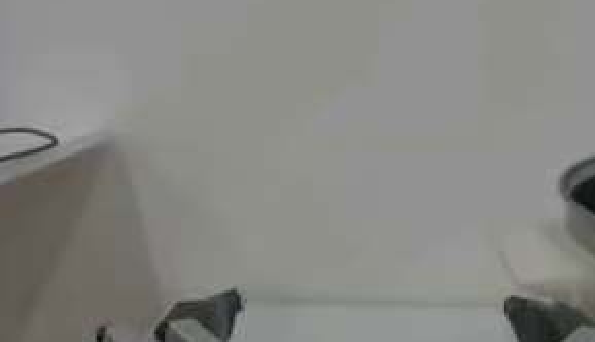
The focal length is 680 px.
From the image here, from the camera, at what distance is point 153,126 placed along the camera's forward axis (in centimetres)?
78.0

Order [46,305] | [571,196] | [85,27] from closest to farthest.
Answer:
[571,196] → [85,27] → [46,305]

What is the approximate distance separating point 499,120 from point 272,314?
1.049 ft

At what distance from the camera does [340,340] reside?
26.81 inches

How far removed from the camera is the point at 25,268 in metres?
0.853

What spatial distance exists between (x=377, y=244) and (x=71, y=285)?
378 millimetres

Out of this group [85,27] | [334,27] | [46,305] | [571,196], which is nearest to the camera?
[571,196]

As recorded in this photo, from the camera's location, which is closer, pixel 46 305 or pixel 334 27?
pixel 334 27

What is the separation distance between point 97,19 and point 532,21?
0.475 metres

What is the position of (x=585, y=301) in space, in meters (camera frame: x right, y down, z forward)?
(0.141, 0.064, 0.324)

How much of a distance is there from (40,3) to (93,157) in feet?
0.609

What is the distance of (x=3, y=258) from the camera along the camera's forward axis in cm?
85.8

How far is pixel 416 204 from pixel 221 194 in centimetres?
22.0

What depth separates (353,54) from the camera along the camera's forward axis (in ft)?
2.343

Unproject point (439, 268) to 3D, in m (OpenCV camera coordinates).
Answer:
(0.156, 0.106, 0.734)

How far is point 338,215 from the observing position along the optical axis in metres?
0.749

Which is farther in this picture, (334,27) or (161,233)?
(161,233)

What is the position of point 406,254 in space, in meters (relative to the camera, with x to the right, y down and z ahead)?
(0.121, 0.090, 0.739)

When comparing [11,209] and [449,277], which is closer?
[449,277]

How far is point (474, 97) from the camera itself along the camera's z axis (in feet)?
2.271

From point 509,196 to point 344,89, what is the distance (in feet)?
0.682

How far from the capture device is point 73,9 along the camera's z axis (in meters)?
0.779

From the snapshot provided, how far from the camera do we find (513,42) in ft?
2.207
